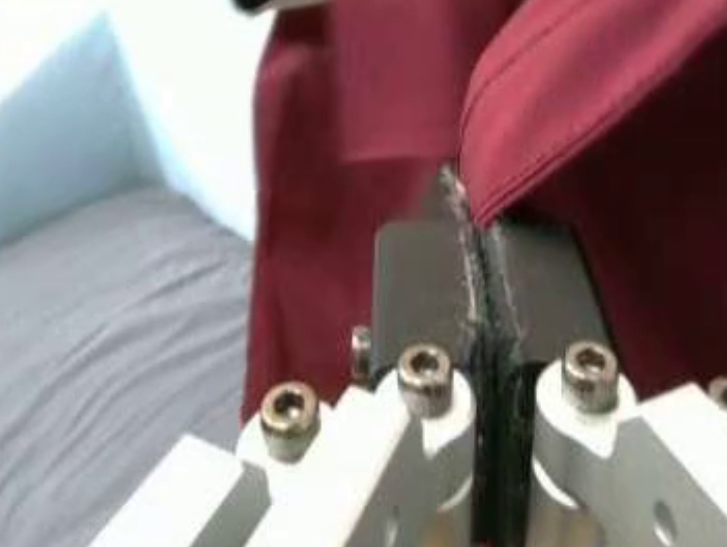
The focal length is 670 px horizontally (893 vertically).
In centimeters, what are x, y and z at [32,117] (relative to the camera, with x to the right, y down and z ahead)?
(-64.8, -23.2, 133.6)

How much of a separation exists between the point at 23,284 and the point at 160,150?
1.131 ft

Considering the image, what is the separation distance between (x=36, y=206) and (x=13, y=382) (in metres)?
0.431

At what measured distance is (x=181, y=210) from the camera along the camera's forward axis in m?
1.371

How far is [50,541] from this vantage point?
0.812 meters

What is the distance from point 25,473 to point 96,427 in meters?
0.090

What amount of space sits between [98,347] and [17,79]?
51.4cm

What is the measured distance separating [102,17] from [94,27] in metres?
0.024

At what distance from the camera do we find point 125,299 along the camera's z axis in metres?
1.150

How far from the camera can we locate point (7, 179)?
1334 mm

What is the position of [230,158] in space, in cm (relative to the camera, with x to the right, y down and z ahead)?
(-24.6, -16.3, 126.4)

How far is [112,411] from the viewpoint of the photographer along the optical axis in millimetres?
943

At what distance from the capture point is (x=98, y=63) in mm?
1390

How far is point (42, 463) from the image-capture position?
2.939 ft

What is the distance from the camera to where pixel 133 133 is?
1.466 meters

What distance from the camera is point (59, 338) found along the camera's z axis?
1.089 metres

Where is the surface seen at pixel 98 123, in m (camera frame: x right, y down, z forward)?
(-0.551, -0.237, 1.416)
